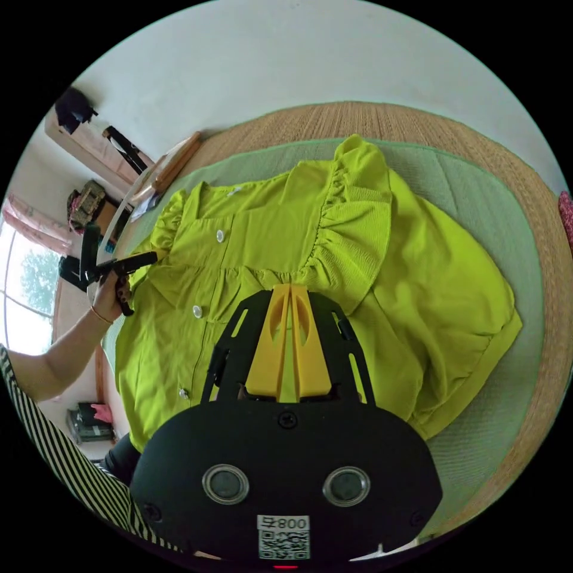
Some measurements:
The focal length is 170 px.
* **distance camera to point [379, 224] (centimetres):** 14.7
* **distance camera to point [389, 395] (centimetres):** 11.3
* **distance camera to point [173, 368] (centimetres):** 21.1
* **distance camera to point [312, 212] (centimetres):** 19.5
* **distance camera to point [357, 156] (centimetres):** 16.0
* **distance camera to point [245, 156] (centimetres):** 30.8
